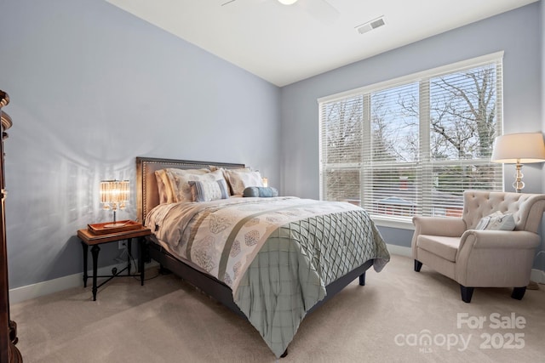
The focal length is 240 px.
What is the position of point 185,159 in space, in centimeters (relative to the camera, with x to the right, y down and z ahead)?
(-118, -30, 323)

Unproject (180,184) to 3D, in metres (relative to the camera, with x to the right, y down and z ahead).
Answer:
(-1.04, 0.03, 2.68)

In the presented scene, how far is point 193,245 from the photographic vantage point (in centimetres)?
193

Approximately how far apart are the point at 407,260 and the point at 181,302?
2730 mm

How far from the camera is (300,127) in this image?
4543 millimetres

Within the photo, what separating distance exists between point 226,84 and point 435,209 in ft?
11.5

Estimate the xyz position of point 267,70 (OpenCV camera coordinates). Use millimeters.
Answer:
(-80, -1914, 4102)

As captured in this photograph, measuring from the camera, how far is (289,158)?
471 cm

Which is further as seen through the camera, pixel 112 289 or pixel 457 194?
pixel 457 194

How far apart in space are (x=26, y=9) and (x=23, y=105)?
0.85 m

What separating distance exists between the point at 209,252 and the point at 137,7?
109 inches

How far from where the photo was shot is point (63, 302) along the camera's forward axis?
6.73ft

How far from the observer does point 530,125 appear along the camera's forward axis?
2512 millimetres

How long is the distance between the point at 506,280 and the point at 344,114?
290cm

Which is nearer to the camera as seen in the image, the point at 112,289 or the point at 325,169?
the point at 112,289

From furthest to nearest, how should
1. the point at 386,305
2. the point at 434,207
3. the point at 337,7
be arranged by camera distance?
the point at 434,207 → the point at 337,7 → the point at 386,305

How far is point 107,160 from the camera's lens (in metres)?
2.56

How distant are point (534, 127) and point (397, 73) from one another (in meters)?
1.64

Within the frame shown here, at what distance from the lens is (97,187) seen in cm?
251

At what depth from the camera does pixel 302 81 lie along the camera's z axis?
449 cm

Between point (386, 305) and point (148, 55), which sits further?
point (148, 55)

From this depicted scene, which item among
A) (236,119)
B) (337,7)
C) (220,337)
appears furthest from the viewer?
(236,119)

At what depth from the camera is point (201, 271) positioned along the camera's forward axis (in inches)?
75.7
